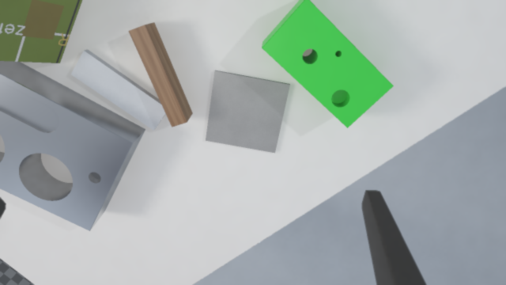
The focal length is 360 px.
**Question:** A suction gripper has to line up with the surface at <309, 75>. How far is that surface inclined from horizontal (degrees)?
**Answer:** 0

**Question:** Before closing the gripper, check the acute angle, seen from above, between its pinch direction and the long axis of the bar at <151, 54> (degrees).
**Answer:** 73

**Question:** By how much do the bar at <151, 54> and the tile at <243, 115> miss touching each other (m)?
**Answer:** 0.014

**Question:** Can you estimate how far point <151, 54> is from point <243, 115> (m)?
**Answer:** 0.088

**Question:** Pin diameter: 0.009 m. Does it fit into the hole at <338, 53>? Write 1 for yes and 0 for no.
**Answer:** 0

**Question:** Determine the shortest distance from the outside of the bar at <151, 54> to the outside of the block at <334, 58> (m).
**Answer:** 0.076

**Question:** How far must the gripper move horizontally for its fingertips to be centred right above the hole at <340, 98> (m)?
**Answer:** 0.080

